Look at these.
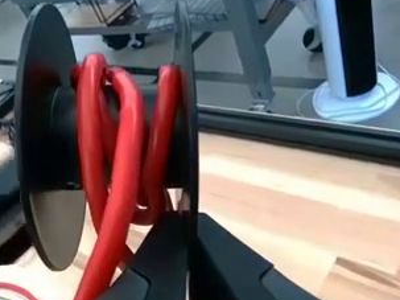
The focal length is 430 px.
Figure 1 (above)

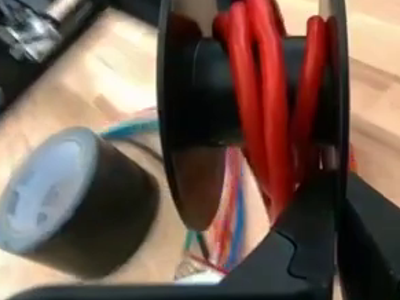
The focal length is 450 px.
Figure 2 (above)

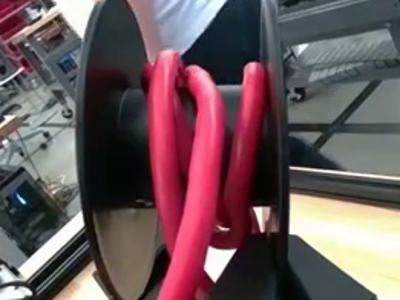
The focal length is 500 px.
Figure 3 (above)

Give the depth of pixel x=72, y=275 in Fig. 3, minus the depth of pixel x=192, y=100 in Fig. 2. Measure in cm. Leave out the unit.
59.4
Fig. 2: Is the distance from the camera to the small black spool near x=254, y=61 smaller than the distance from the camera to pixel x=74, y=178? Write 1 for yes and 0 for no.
1
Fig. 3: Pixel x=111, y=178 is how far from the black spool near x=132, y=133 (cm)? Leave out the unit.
1.2
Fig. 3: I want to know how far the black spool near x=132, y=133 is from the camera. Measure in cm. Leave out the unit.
11.7
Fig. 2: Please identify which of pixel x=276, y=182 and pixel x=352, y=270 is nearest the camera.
pixel x=352, y=270
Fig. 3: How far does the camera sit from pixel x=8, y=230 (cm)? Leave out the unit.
247.6
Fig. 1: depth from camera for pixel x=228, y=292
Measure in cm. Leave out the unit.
6.8
